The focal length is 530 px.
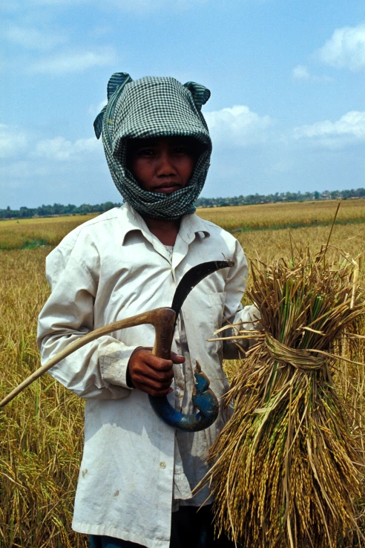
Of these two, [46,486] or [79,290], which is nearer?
[79,290]

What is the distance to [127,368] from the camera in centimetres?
133

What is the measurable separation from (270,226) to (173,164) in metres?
25.0

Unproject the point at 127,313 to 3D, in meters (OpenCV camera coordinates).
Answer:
(-0.15, 0.11, 1.43)

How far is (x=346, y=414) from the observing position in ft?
4.59

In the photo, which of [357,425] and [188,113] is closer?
[188,113]

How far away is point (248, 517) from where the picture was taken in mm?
1328

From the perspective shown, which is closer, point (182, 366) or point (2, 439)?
point (182, 366)

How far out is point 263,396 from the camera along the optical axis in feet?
4.40

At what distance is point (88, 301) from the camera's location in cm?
145

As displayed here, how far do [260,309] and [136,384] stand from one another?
372 mm

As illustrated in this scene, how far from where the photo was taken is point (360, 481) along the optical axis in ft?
4.85

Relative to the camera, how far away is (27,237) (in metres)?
22.9

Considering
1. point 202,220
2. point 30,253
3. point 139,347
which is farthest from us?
point 30,253

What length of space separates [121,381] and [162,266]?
13.5 inches

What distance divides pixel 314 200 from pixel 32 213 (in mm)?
39813

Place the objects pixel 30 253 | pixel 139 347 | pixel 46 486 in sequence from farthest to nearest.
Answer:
pixel 30 253
pixel 46 486
pixel 139 347

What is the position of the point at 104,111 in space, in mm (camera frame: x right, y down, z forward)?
(-248, -513, 1660)

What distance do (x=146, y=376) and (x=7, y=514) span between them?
1.19 metres

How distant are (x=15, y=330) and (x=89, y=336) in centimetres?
292

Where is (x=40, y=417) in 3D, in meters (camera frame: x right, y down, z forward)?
(-0.69, 0.70, 2.55)

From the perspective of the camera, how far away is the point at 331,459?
130cm

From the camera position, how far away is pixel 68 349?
1.18 meters
